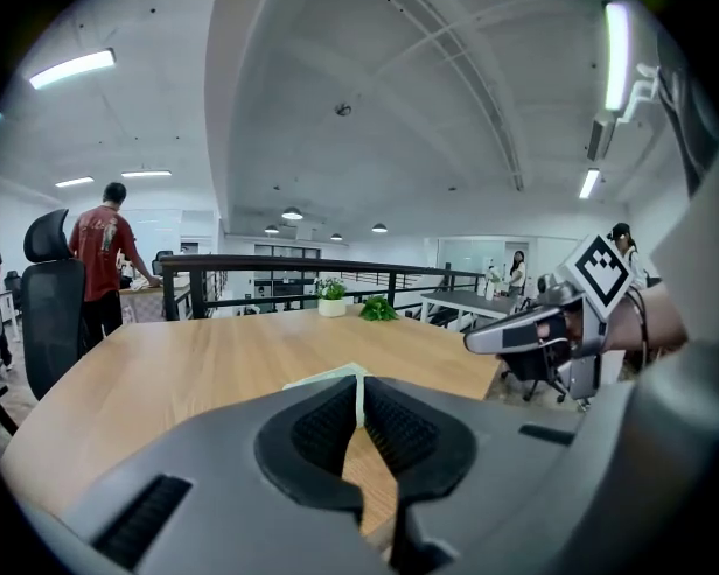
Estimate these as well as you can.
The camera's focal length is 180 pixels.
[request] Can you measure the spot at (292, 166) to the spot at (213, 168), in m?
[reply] around 2.35 m
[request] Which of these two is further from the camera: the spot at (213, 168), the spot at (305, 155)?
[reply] the spot at (305, 155)
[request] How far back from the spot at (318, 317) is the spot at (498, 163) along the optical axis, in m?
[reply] around 2.18 m
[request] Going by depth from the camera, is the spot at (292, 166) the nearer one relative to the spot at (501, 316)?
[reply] nope
